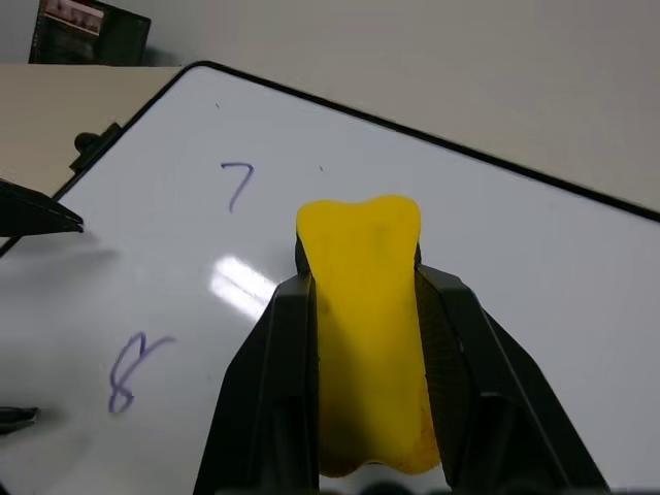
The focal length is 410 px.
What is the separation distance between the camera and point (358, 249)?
0.103 m

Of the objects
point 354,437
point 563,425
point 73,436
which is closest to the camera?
point 563,425

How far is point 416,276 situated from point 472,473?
0.141 ft

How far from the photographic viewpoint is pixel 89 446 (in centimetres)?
14.3

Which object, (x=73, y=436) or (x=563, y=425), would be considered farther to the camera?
(x=73, y=436)

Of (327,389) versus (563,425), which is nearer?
(563,425)

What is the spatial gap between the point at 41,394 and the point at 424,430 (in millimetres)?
147

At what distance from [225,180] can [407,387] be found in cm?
13.0

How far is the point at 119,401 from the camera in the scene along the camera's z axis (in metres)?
0.148

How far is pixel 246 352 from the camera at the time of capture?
0.230ft

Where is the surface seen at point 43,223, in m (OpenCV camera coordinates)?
(-0.109, -0.009, 0.157)

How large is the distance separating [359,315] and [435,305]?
2.0 centimetres

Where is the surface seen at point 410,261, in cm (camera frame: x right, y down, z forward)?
(2.1, 0.4, 10.1)

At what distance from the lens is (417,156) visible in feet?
0.557

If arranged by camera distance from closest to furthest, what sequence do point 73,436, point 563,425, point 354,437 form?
point 563,425 → point 354,437 → point 73,436

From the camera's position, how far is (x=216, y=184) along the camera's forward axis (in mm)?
185

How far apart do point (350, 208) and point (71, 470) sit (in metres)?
0.133

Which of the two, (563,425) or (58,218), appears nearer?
(563,425)

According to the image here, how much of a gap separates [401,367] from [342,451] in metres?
0.021

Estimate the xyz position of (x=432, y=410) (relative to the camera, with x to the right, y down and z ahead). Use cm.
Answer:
(2.2, 3.4, 8.4)

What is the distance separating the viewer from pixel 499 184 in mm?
159

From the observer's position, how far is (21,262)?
0.607 ft

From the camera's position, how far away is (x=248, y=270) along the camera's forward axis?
16.2cm
